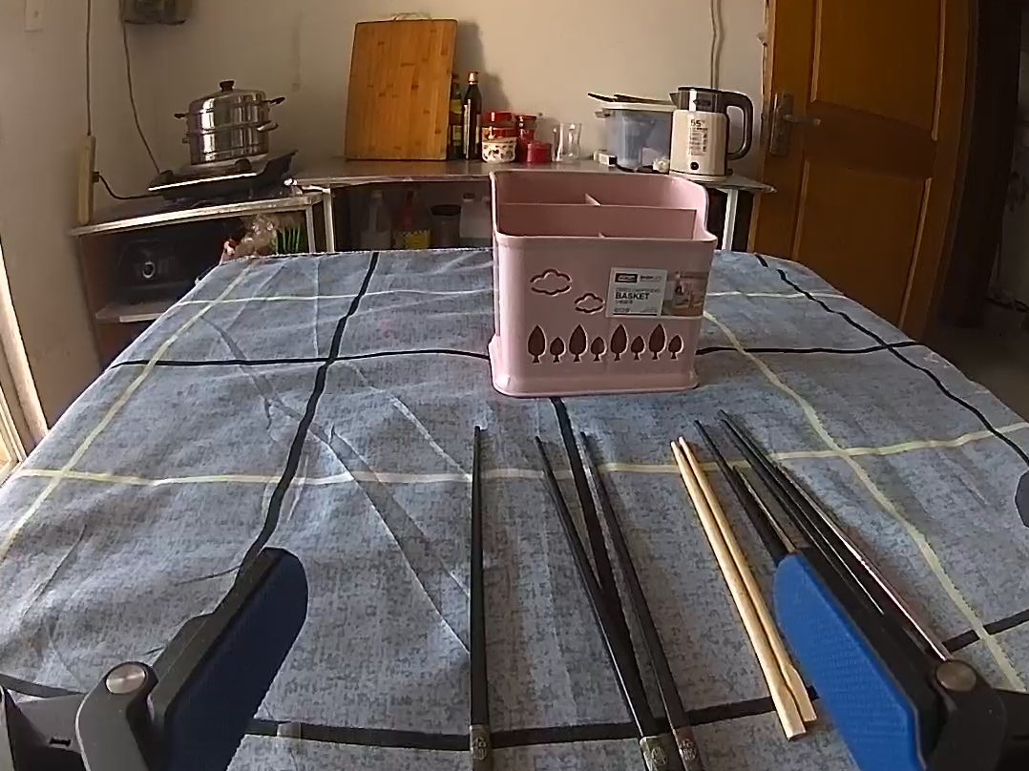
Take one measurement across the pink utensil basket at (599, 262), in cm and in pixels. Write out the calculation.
Physical span ~ 14.3 cm
Edges: (495, 282), (706, 286)
Apparent span = sqrt((706 - 495)**2 + (286 - 282)**2) = 211 px
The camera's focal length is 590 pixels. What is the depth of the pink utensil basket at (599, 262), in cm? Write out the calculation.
Distance from the camera = focal length * physical span / apparent span = 590 * 14.3 / 211 = 40.0 cm
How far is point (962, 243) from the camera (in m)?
2.533
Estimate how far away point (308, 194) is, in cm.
124.9
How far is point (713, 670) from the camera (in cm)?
20.5
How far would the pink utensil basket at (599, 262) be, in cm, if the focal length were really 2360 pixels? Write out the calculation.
Distance from the camera = focal length * physical span / apparent span = 2360 * 14.3 / 211 = 159.9 cm
